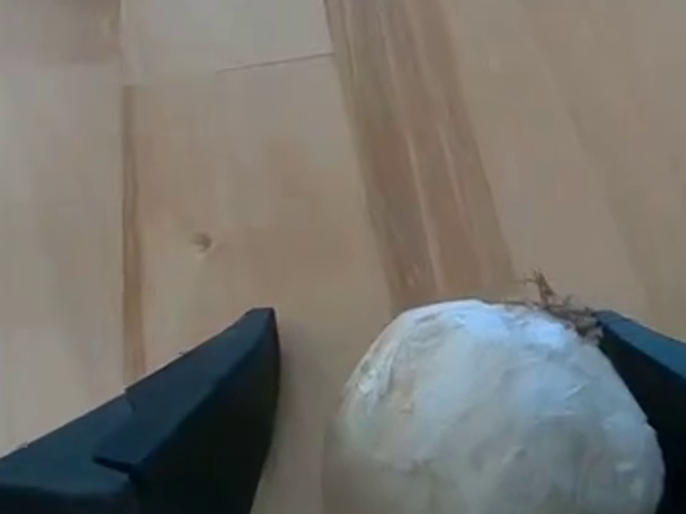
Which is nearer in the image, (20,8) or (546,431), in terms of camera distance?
(546,431)

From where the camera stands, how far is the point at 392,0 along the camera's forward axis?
0.445 feet

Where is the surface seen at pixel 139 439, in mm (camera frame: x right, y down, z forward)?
(-21, 19, 66)

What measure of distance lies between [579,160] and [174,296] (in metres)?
0.078

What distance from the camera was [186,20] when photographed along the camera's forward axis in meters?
0.136

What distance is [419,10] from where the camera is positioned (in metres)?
0.134

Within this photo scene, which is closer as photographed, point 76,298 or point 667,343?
point 667,343

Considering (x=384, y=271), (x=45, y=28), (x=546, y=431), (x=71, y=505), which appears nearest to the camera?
(x=71, y=505)

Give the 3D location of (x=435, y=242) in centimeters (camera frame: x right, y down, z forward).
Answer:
(1.6, -0.3, 11.1)

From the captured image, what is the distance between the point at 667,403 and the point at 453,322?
29 millimetres

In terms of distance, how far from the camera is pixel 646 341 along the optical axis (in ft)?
0.293

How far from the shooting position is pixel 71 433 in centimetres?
6.8

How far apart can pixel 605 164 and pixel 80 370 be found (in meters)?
0.099

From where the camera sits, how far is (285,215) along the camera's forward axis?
0.114 m

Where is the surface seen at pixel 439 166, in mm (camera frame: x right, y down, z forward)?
(18, -17, 118)

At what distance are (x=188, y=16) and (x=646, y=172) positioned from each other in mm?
99

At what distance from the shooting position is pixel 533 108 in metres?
0.122

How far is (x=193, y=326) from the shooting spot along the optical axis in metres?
0.106

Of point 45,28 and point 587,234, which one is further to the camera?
point 45,28

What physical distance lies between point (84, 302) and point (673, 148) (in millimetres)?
111

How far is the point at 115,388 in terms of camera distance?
0.337 ft

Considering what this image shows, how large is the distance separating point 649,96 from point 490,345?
7.5 cm

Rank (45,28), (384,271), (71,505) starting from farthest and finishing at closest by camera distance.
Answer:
(45,28), (384,271), (71,505)
